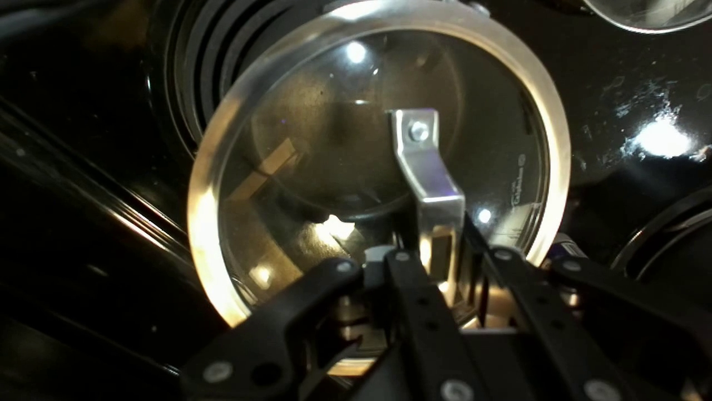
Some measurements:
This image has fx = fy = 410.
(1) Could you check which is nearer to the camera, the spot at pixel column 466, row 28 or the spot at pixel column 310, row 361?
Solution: the spot at pixel column 310, row 361
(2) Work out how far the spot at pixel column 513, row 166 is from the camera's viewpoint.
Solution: 20.4 cm
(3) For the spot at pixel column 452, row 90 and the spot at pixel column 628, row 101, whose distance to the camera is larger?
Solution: the spot at pixel column 628, row 101
